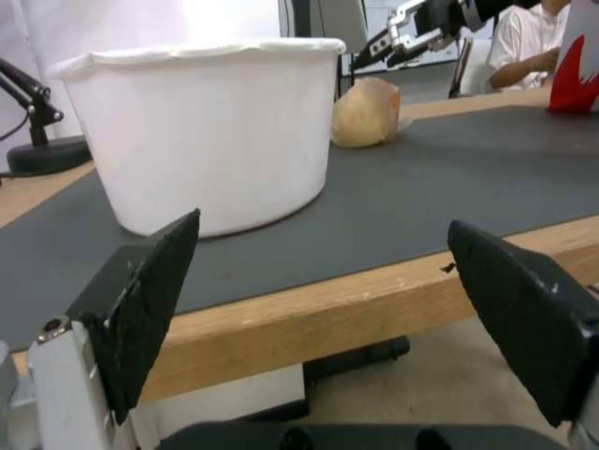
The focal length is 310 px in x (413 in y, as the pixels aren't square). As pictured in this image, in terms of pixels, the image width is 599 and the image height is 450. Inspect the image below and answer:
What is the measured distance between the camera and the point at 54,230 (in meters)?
0.280

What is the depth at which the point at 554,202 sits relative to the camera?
0.807 ft

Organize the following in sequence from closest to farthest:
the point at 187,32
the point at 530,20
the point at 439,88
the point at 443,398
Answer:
the point at 187,32 → the point at 443,398 → the point at 530,20 → the point at 439,88

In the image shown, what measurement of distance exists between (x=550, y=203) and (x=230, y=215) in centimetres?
25.8

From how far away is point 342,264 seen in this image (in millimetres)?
191

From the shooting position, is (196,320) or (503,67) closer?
(196,320)

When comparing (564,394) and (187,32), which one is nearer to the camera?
(564,394)

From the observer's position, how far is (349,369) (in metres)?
1.219

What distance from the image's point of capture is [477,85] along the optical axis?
6.579ft

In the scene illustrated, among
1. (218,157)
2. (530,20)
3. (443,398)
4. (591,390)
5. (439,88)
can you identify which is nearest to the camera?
(591,390)

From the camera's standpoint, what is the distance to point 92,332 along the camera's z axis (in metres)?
0.071

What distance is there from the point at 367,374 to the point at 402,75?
7.790 ft

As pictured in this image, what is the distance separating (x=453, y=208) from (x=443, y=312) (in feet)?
0.331

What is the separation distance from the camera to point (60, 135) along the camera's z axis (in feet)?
2.172

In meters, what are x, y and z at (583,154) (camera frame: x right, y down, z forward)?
(0.327, -0.062, 0.344)

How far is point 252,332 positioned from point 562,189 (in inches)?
11.33

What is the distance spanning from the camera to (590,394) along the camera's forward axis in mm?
68

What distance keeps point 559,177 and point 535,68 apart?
1760 millimetres

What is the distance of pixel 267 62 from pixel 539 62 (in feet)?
6.486

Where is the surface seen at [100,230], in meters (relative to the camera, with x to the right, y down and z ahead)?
(-0.180, 0.003, 0.274)

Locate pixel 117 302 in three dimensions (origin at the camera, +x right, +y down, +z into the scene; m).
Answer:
(-0.045, 0.014, 0.075)

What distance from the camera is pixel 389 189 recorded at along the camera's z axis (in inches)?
11.57

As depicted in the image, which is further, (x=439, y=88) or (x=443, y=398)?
(x=439, y=88)
